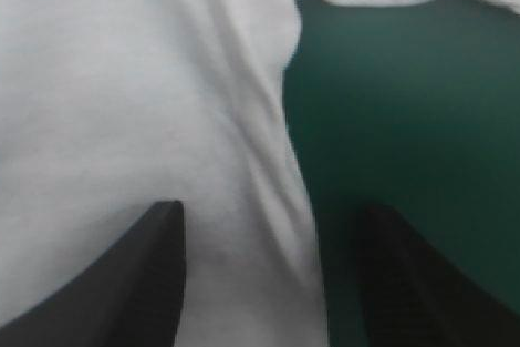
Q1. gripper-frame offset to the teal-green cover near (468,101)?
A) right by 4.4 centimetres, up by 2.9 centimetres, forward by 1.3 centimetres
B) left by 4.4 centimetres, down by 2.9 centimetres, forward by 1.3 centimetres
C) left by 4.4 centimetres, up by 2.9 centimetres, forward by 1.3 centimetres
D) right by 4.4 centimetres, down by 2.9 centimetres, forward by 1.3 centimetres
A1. A

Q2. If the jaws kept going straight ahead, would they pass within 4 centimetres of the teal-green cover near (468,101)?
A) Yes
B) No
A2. B

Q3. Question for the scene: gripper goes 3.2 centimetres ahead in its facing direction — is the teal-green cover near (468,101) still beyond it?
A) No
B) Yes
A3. A

